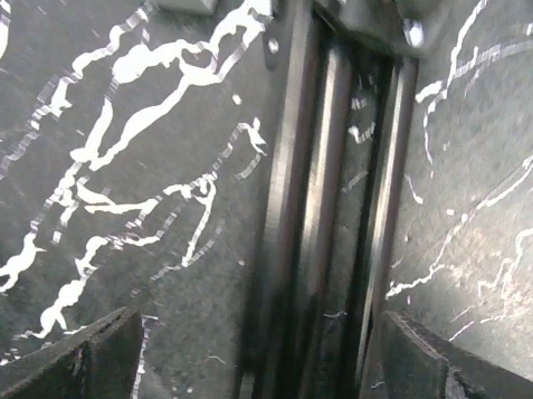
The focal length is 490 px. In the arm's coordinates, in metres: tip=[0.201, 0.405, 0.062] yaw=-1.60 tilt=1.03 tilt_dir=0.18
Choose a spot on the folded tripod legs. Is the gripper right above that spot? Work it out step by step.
Folded tripod legs: pixel (319, 268)
Spot straight below the gripper: (288, 319)
Error right in the image ~ 0.010 m
Error up in the image ~ 0.019 m
Image right, in the arm's axes = (cos(yaw), sin(yaw)) = (cos(-1.60), sin(-1.60)) = (-0.029, -1.000)
Image up, in the arm's axes = (-sin(yaw), cos(yaw)) = (1.000, -0.029)
Move = error right * image right + error up * image up = 0.010 * (-0.029, -1.000) + 0.019 * (1.000, -0.029) = (0.019, -0.011) m
New position = tip + move = (0.201, 0.405) + (0.019, -0.011) = (0.220, 0.394) m
Length of the move = sqrt(0.019**2 + (-0.011)**2) = 0.022 m
Lined up (within 0.02 m)? 0.022 >= 0.02, so no
